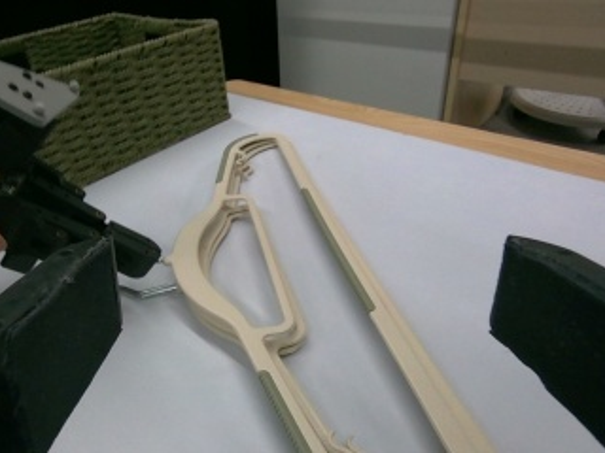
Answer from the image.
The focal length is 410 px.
[INFO] camera range gap point (341, 50) over point (579, 391) (centimetres): 149
[INFO] nearer to lens (point (59, 376) / point (265, 129)): point (59, 376)
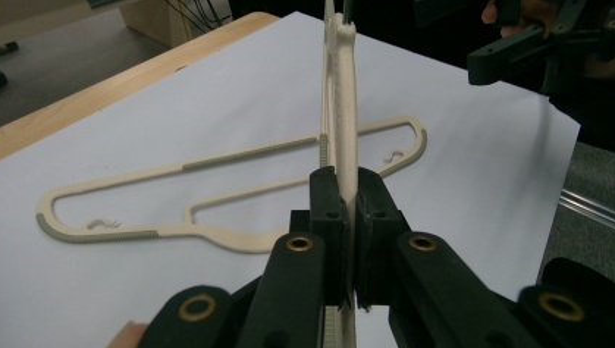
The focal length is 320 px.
[INFO] camera range gap point (74, 110) over point (317, 135) (centimetres): 6
[INFO] nearer to lens (point (168, 203) / point (128, 15)): point (168, 203)
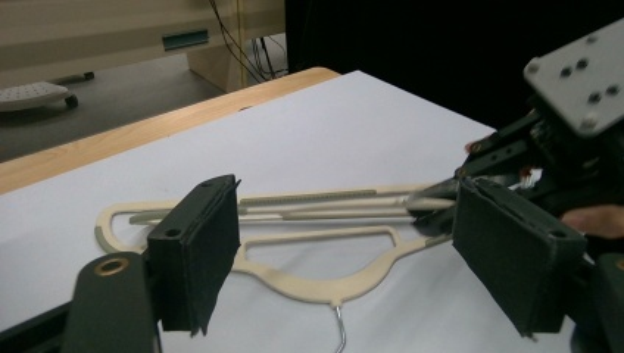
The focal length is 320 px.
[INFO] camera range gap point (93, 224) over point (409, 319) (centimetres): 5
[INFO] nearer to lens (point (105, 109) / point (24, 75)): point (24, 75)
